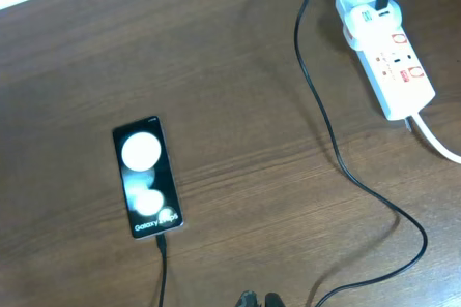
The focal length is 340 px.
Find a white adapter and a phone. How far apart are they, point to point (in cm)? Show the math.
White adapter: at (375, 35), depth: about 43.4 cm
Phone: at (143, 158), depth: about 46.7 cm
Offset in the image plane: about 35.0 cm
Depth offset = 46.7 - 43.4 = 3.3 cm
Distance = sqrt(offset in the image plane^2 + depth offset^2) = sqrt(35.0^2 + 3.3^2) = 35.2 cm
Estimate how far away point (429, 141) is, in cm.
43.0
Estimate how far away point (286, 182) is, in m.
0.446
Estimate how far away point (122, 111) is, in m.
0.496
